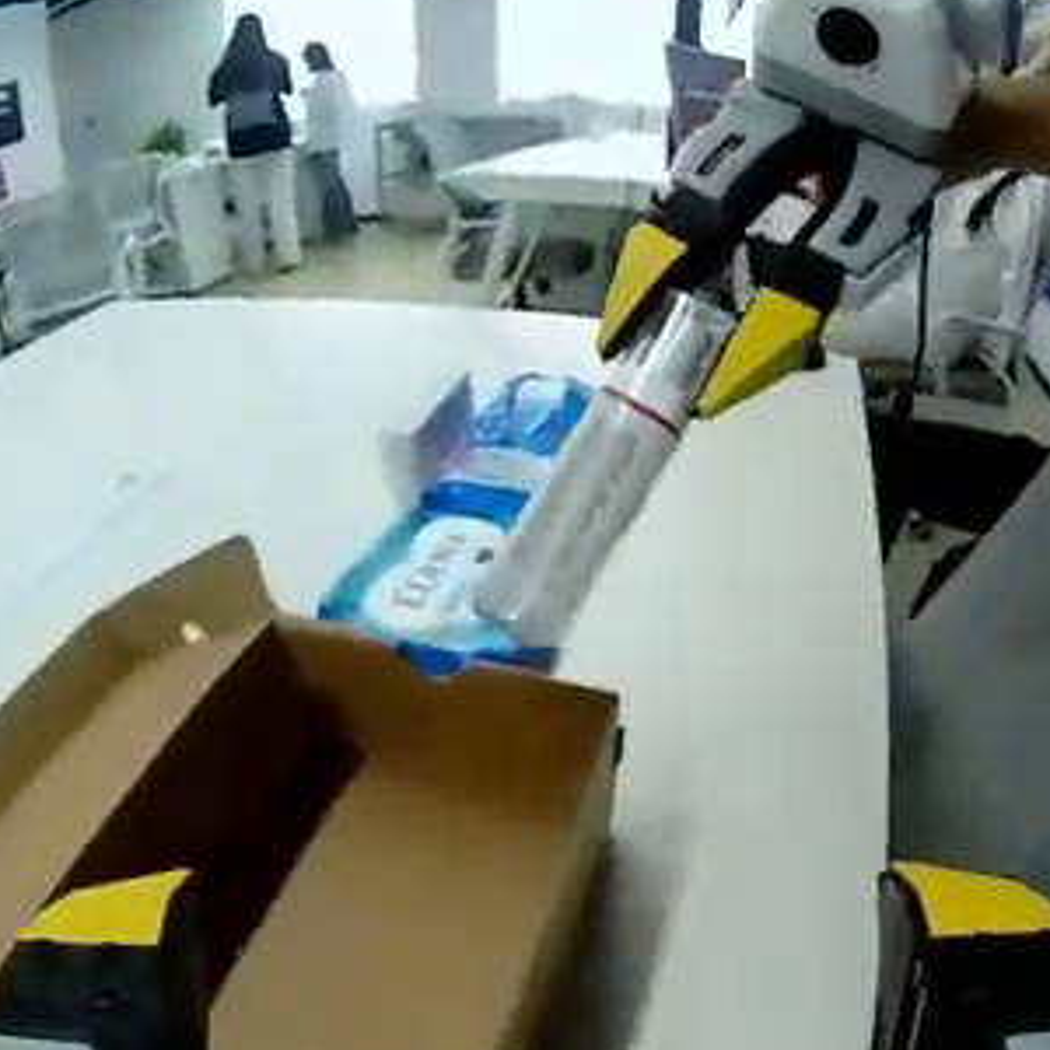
Can I get the width of the bottle? I need it in millimetres. Reply in plain English. Answer: 29 mm wide.
In this picture, how far from the camera is the cardboard shoe box? I need it in millimetres. Reply in plain English. Answer: Somewhere near 315 mm.
